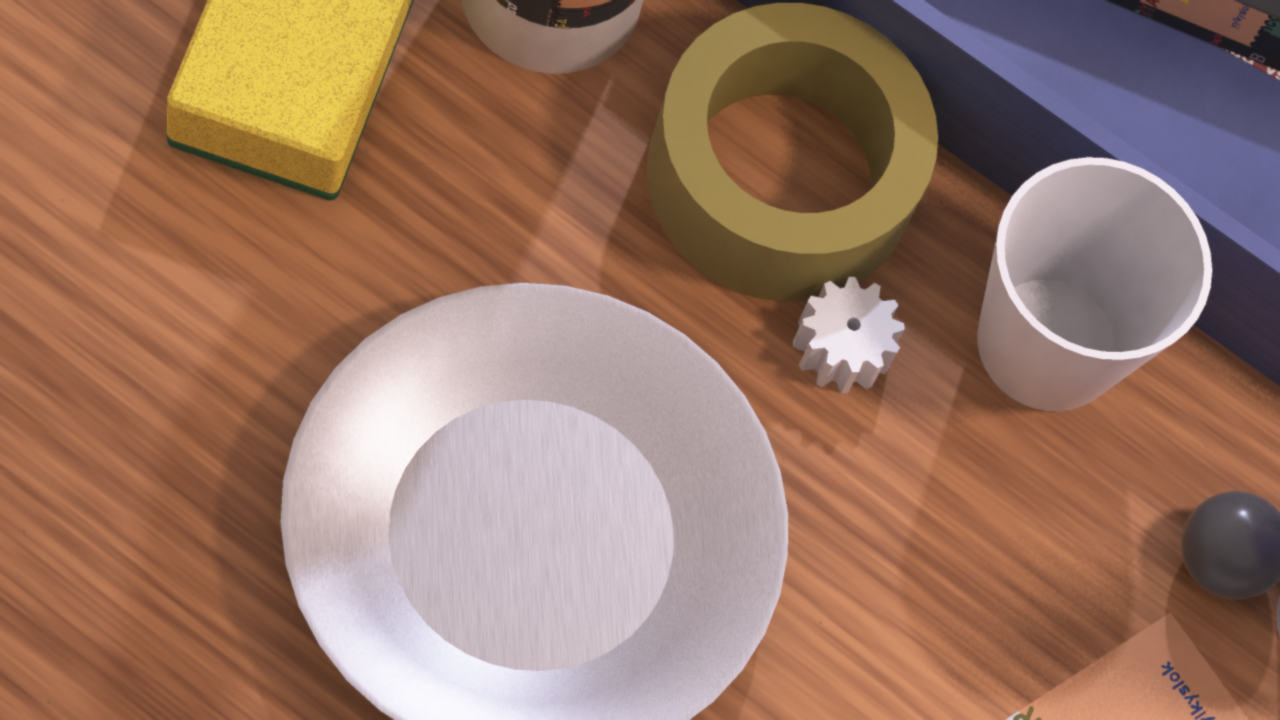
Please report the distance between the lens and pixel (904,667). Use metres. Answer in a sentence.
Pixel (904,667) lies at roughly 1.29 m from the camera.

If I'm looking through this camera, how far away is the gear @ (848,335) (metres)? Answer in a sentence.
Relative to the camera, the gear @ (848,335) sits at a depth of 1.32 m.

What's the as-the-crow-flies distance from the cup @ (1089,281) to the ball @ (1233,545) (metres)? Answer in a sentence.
Measured in 3D, the distance from the cup @ (1089,281) to the ball @ (1233,545) is 0.13 m.

